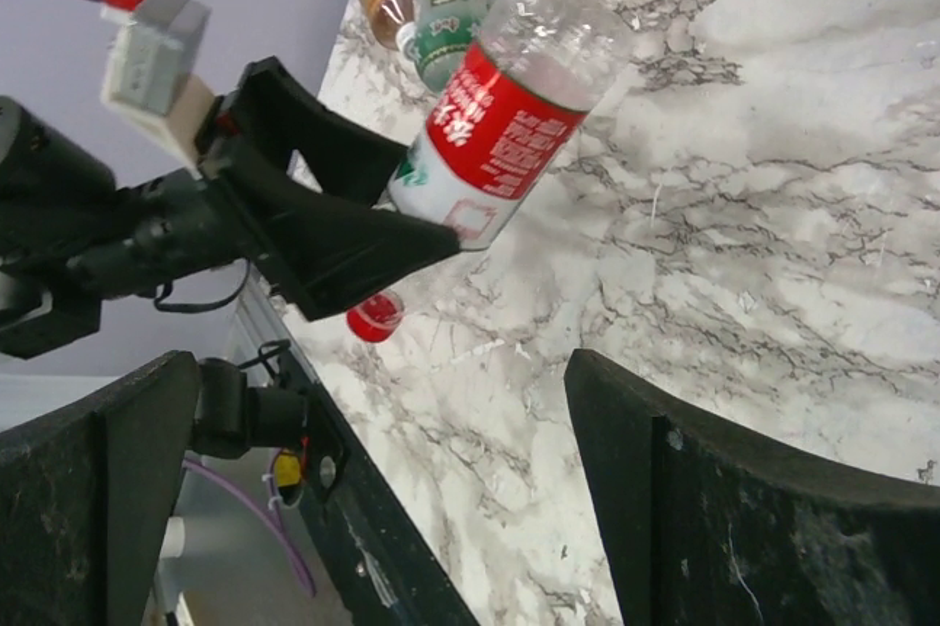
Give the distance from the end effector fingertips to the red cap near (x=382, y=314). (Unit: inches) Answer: 9.6 in
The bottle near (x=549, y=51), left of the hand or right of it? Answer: right
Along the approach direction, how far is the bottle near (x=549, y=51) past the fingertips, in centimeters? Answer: 15.8 cm
